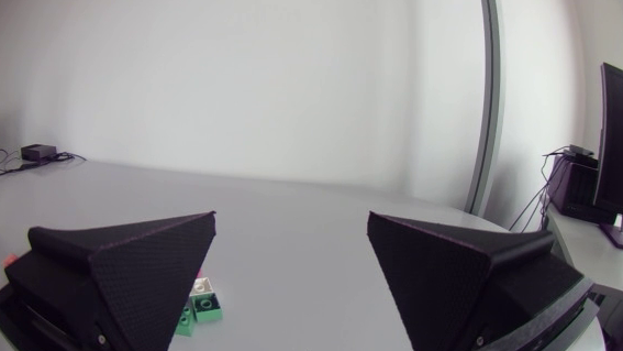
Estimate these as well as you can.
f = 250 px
Which sits further from the lens, point <306, 40> or point <159, 245>?
A: point <159, 245>
B: point <306, 40>
B

Which sits further from the lens, point <292, 100> or point <341, 217>?
A: point <341, 217>
B: point <292, 100>
B

What's the 3D distance point <404, 9> to point <292, 100>?
A: 50.8 centimeters
B: 71.6 centimeters
A

How far into the scene is point <97, 152>, counting from the camera?
A: 49.7 centimeters
B: 22.3 centimeters
C: 33.3 centimeters
D: 74.0 centimeters
D

Is distance camera to point <260, 198> smaller than 29 centimeters?
A: No
B: Yes
A

distance camera point <404, 9>
A: 131.2 centimeters
B: 67.0 centimeters
B

How long would a straight line from point <341, 217> to point <306, 40> be?
A: 52.9 centimeters
B: 156.7 centimeters
C: 91.1 centimeters
A

How distant is point <159, 245> from point <97, 152>?
A: 428.0 centimeters
B: 106.7 centimeters
C: 53.3 centimeters
D: 213.7 centimeters
B

